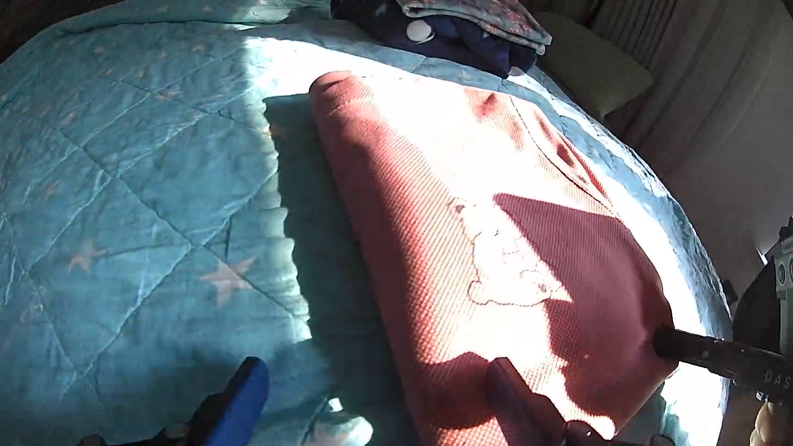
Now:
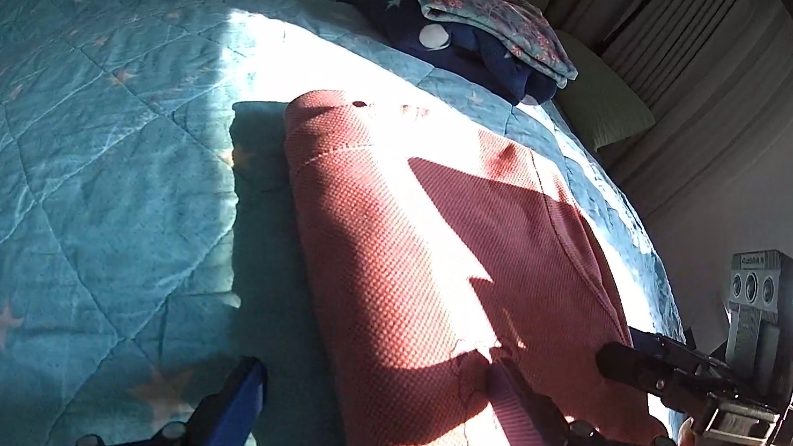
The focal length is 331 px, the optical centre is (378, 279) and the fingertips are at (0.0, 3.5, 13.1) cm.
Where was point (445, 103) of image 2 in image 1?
[437, 79]
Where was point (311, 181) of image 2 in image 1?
[333, 124]
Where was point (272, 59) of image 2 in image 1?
[289, 67]
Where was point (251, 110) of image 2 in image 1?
[279, 101]
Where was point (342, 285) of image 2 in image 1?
[364, 184]
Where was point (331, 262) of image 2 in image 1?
[354, 169]
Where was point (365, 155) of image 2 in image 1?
[371, 103]
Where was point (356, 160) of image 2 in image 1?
[365, 106]
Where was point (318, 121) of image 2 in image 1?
[334, 88]
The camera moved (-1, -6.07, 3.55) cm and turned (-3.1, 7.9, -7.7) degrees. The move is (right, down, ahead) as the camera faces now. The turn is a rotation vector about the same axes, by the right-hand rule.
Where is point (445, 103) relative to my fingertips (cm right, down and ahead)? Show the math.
In image 1: (437, 79)
Lens distortion: too large to triangulate
Depth ≈ 27.0 cm
Right of the camera ≈ 6.2 cm
Down from the camera ≈ -16.2 cm
From the fingertips = (right, down, depth) - fingertips = (6.2, -16.2, 27.0) - (0.0, 3.5, 13.1) = (6.2, -19.7, 13.9) cm
Between the fingers? no
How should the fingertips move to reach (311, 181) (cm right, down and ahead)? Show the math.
In image 1: (333, 124)
Lens distortion: too large to triangulate
Depth ≈ 12.8 cm
Right of the camera ≈ -2.7 cm
Down from the camera ≈ -4.0 cm
From the fingertips = (right, down, depth) - fingertips = (-2.7, -4.0, 12.8) - (0.0, 3.5, 13.1) = (-2.7, -7.5, -0.3) cm
Between the fingers? no
